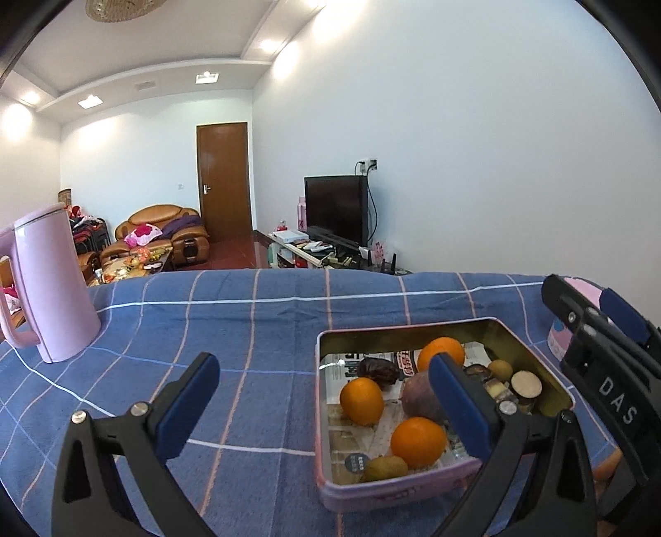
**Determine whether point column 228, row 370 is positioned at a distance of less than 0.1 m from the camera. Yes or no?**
No.

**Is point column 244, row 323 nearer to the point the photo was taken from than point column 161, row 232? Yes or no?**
Yes.

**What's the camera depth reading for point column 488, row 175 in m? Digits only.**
0.866

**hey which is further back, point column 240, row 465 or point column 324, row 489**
point column 240, row 465

